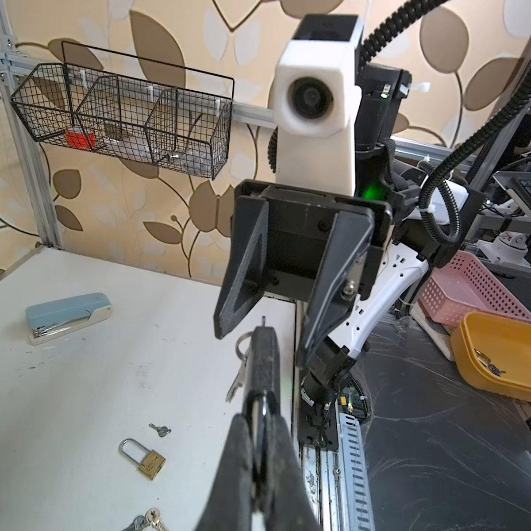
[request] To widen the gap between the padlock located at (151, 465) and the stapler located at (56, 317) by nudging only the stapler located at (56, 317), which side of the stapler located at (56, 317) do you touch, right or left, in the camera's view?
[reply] Right
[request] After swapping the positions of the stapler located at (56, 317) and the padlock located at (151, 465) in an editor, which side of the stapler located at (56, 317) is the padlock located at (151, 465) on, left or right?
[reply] Left
